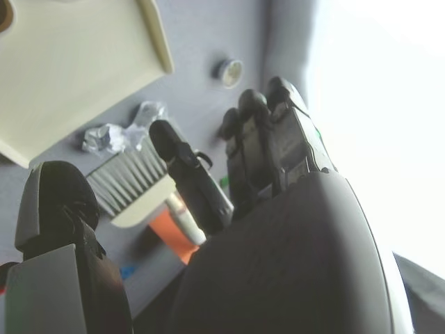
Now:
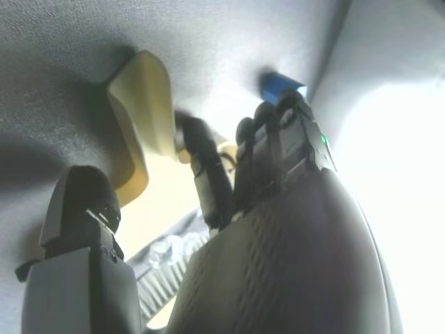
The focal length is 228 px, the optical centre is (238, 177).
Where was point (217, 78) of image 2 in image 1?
out of view
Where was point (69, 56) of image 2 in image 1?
out of view
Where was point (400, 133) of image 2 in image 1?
out of view
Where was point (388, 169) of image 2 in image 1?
[365, 48]
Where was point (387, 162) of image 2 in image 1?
[363, 38]
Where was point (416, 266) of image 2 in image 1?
[407, 171]
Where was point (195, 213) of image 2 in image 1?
[136, 103]
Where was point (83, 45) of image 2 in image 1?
out of view
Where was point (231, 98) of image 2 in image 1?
out of view
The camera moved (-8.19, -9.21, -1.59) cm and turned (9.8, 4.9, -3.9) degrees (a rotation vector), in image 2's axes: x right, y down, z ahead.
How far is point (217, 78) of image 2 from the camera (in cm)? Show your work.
In image 1: out of view, so can't triangulate
Depth ≈ 17.7 cm
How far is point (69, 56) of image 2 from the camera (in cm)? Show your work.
In image 1: out of view, so can't triangulate
Depth ≈ 9.8 cm
